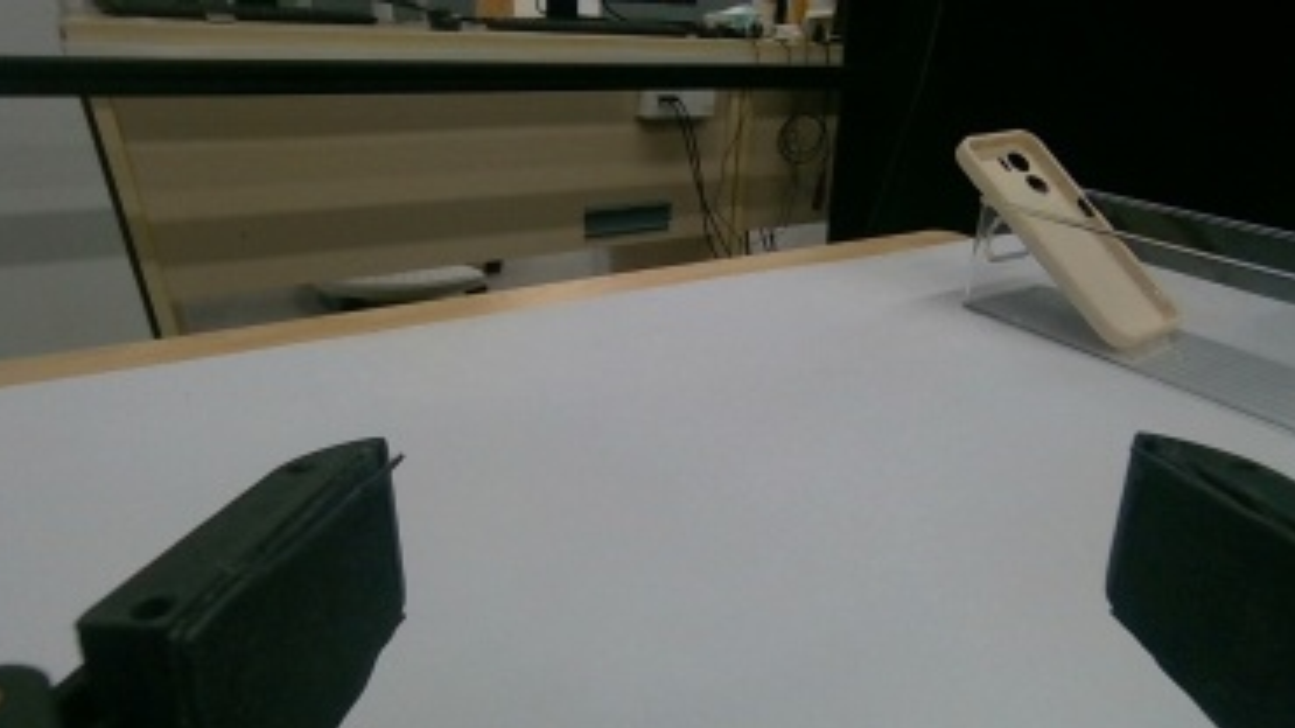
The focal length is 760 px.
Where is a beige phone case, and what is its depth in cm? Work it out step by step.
Position in the image: (1023, 183)
Opposite edges: (984, 133), (1152, 339)
Span in pixels = √((1152 - 984)² + (339 - 133)²) = 266 px
Actual span ≈ 17.3 cm
Depth = focal length · actual span / span in pixels = 760 · 17.3 / 266 = 49.4 cm
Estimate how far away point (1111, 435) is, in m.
0.359
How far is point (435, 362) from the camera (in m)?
0.400
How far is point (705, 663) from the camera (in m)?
0.222
